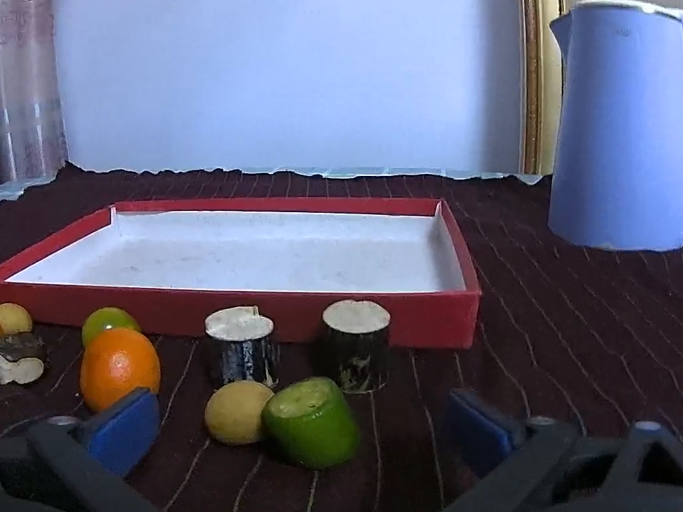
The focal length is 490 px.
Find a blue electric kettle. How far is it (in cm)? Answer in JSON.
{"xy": [631, 178], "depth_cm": 35.0}
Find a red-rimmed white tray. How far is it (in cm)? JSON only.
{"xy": [166, 261], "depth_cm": 39.7}
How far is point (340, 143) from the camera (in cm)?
101.7
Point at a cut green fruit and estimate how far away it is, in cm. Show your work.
Pixel: (309, 419)
Edges: (278, 442), (349, 408)
Size in pixels = sqrt((349 - 278)**2 + (442 - 408)**2) = 79 px
Physical size ~ 2.8 cm
Distance from the camera = focal length * physical size / size in pixels = 490 * 2.8 / 79 = 17.4 cm
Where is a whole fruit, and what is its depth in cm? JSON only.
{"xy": [119, 362], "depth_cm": 19.8}
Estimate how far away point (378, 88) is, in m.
0.943
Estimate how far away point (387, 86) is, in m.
0.935
